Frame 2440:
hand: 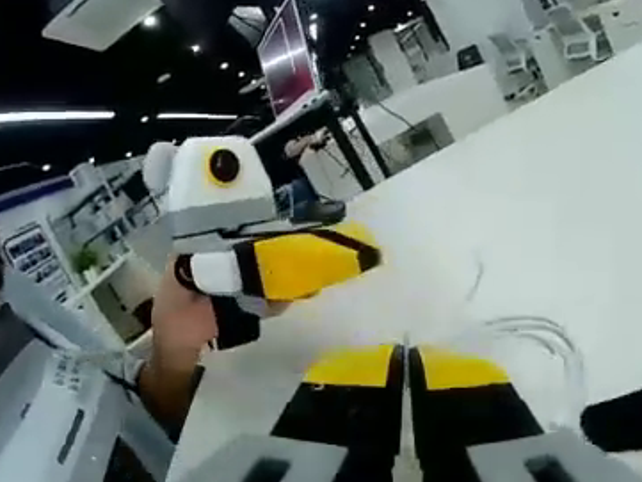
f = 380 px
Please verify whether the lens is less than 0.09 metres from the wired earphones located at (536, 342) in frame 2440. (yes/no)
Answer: No.
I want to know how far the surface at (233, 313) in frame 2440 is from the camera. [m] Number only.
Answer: 0.252
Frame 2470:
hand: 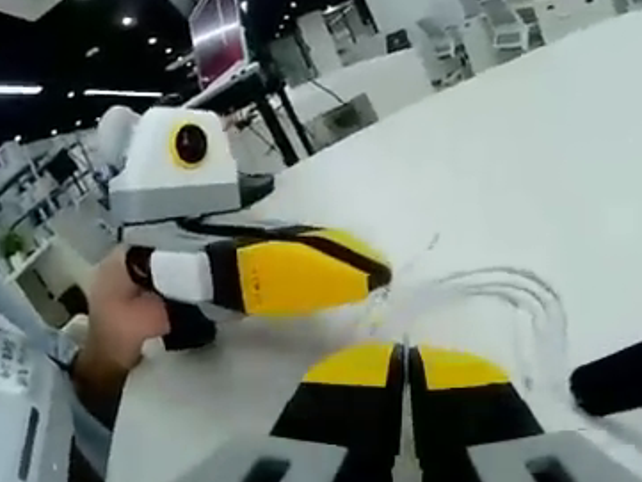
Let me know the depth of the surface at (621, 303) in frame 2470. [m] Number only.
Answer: 0.114
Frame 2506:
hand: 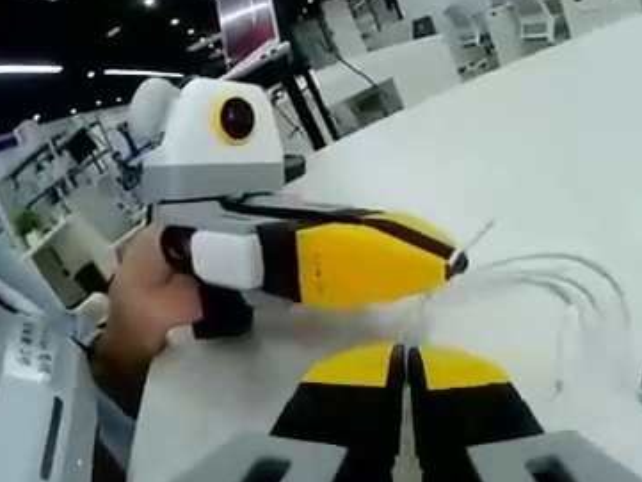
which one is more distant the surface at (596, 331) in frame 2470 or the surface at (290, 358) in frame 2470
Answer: surface at (290, 358) in frame 2470
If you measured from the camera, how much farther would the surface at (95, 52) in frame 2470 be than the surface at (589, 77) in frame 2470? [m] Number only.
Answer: 3.832
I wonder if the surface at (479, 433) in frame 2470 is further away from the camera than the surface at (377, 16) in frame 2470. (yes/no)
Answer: No.
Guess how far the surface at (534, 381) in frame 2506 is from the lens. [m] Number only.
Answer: 0.117
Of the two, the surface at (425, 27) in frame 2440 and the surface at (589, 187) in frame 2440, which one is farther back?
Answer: surface at (425, 27) in frame 2440
